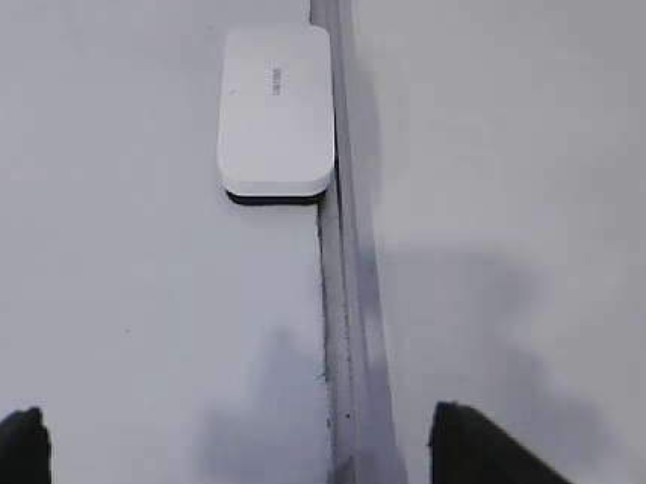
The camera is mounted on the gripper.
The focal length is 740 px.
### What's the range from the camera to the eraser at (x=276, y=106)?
Approx. 402 mm

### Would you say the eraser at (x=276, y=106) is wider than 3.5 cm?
Yep

